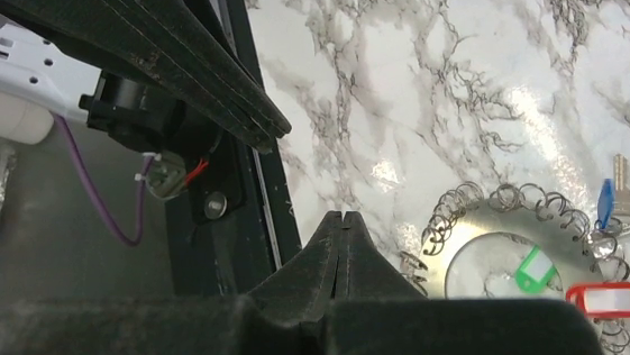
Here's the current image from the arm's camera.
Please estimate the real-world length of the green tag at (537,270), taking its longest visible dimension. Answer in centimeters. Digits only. 3.0
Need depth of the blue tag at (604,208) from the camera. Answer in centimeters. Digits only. 31.4
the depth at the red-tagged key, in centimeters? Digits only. 28.9
